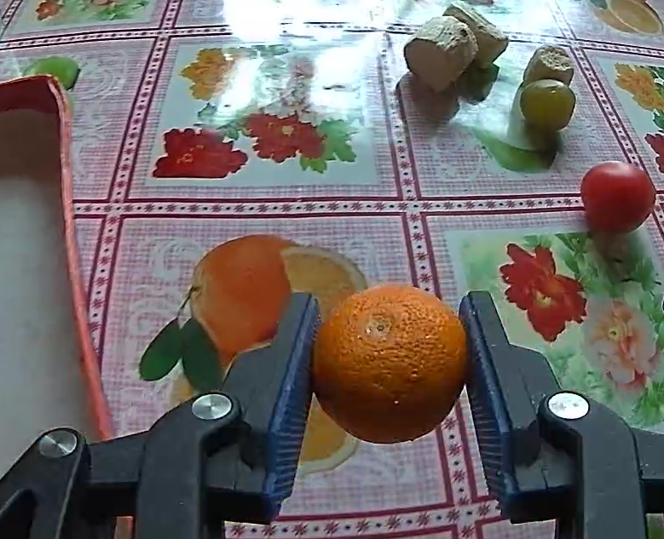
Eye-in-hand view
In camera coordinates, the point at (445, 186) has a depth of 22.1 cm.
In camera coordinates, the point at (16, 5) has a depth of 28.0 cm.
In camera coordinates, the point at (406, 0) has a depth of 28.8 cm.
In camera coordinates, the point at (499, 246) has a depth of 20.7 cm.
In camera coordinates, the point at (631, 464) has a depth of 6.4 cm.
In camera coordinates, the point at (562, 54) has a depth of 23.4 cm.
Along the camera's viewing axis, the point at (220, 60) is 25.6 cm out.
